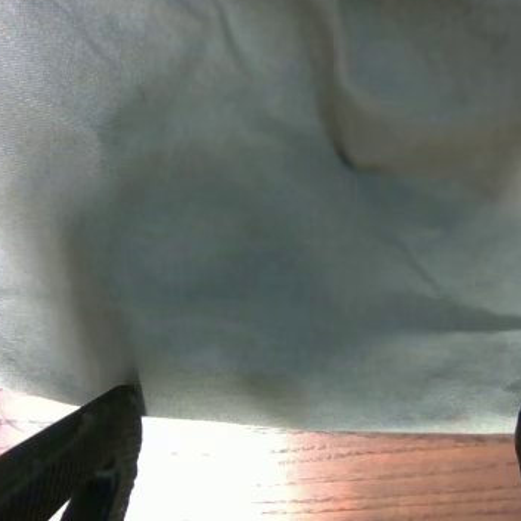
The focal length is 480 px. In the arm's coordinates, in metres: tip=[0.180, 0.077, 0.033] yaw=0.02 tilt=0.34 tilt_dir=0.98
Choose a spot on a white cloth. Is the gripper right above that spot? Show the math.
White cloth: at (272, 201)
Where the gripper would land: (299, 353)
Offset right in the picture ~ -0.007 m
Offset up in the picture ~ 0.042 m
Picture right, in the arm's axes = (cos(yaw), sin(yaw)) = (cos(0.02), sin(0.02)) = (1.000, 0.020)
Picture up, in the arm's axes = (-sin(yaw), cos(yaw)) = (-0.020, 1.000)
Move = offset right * picture right + offset up * picture up = -0.007 * (1.000, 0.020) + 0.042 * (-0.020, 1.000) = (-0.008, 0.042) m
Target = tip + move = (0.180, 0.077) + (-0.008, 0.042) = (0.172, 0.119) m
Length of the move = sqrt((-0.008)**2 + 0.042**2) = 0.043 m
Lined up (within 0.02 m)? 0.043 >= 0.02, so no
